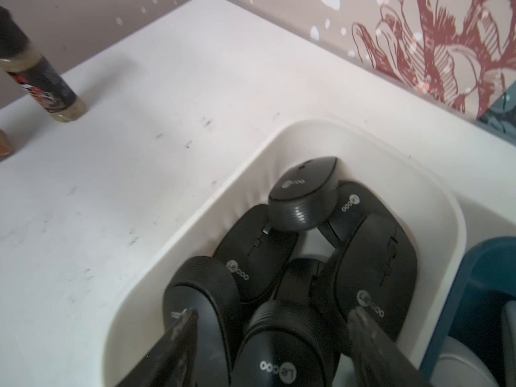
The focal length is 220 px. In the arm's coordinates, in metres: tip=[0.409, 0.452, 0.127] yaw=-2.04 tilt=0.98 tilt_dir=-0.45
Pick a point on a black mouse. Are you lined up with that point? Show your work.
Black mouse: at (254, 250)
Going straight down, the gripper lands at: (275, 322)
Offset right in the image ≈ -0.018 m
Offset up in the image ≈ 0.049 m
Image right, in the arm's axes = (cos(yaw), sin(yaw)) = (cos(-2.04), sin(-2.04)) = (-0.452, -0.892)
Image up, in the arm's axes = (-sin(yaw), cos(yaw)) = (0.892, -0.452)
Move = offset right * image right + offset up * image up = -0.018 * (-0.452, -0.892) + 0.049 * (0.892, -0.452) = (0.052, -0.006) m
Target = tip + move = (0.409, 0.452) + (0.052, -0.006) = (0.461, 0.446) m
Distance to move = sqrt(0.052^2 + (-0.006)^2) = 0.052 m
Lined up (within 0.02 m)? 0.052 >= 0.02, so no
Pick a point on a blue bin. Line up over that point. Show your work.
Blue bin: at (509, 267)
Going straight down, the gripper lands at: (275, 322)
Offset right in the image ≈ 0.177 m
Offset up in the image ≈ 0.036 m
Image right, in the arm's axes = (cos(yaw), sin(yaw)) = (cos(-2.04), sin(-2.04)) = (-0.452, -0.892)
Image up, in the arm's axes = (-sin(yaw), cos(yaw)) = (0.892, -0.452)
Move = offset right * image right + offset up * image up = 0.177 * (-0.452, -0.892) + 0.036 * (0.892, -0.452) = (-0.048, -0.174) m
Target = tip + move = (0.409, 0.452) + (-0.048, -0.174) = (0.361, 0.278) m
Distance to move = sqrt((-0.048)^2 + (-0.174)^2) = 0.180 m
Lined up before moving (within 0.02 m)? 0.180 >= 0.02, so no
